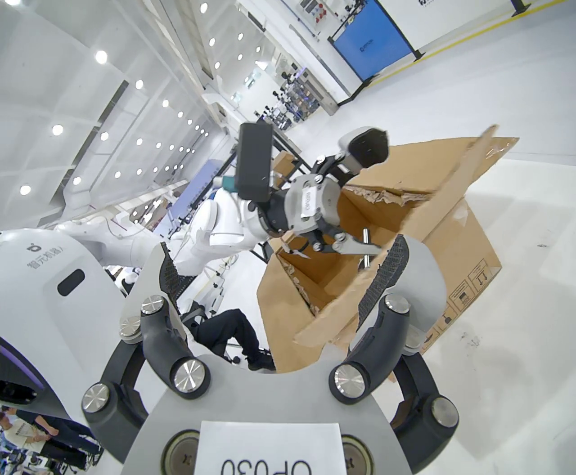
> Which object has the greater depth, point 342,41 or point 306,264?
Point 342,41.
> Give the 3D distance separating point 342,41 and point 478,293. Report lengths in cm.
Approximately 496 centimeters.
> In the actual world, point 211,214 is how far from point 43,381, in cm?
Approximately 35 centimeters.
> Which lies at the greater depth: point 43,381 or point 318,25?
Point 318,25.
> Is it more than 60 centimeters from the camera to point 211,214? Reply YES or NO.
NO.
